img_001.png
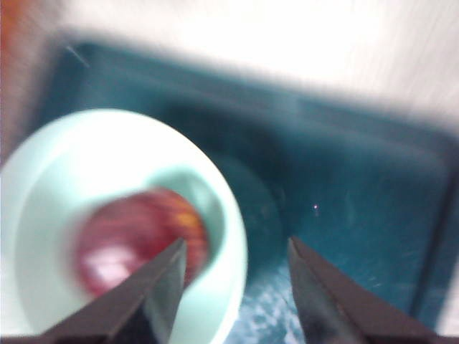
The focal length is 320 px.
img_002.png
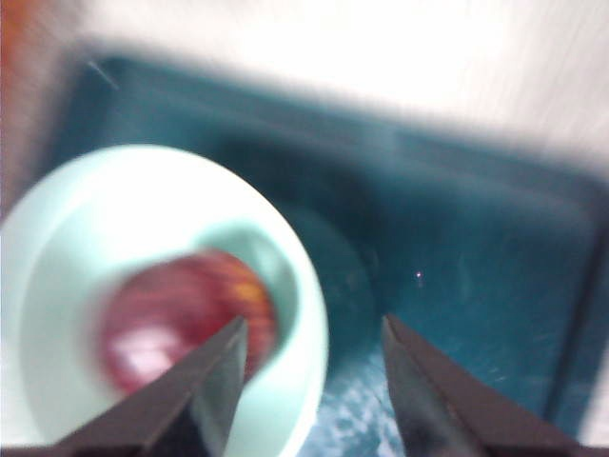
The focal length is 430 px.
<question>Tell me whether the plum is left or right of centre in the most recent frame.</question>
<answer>Left</answer>
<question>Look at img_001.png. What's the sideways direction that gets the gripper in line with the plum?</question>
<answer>Left</answer>
